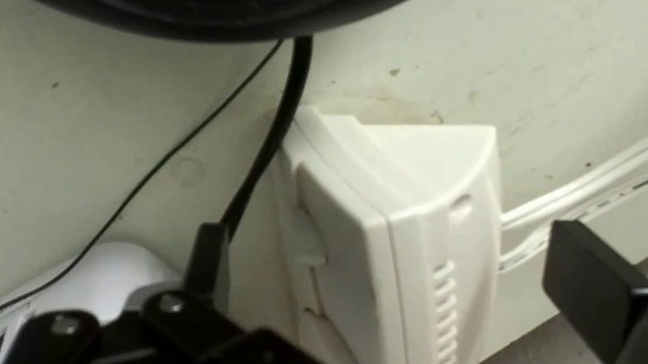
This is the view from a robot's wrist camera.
Report the point-to-point distance between the point at 214,112 and the point at 232,1.
A: 10.3 centimeters B: 6.2 centimeters C: 17.0 centimeters D: 28.1 centimeters
B
How far into the scene is the point at 22,79, counting from the camera?
A: 15.6 centimeters B: 26.9 centimeters
A
depth from camera for the point at 556,200
A: 10.6 centimeters B: 23.1 centimeters
B
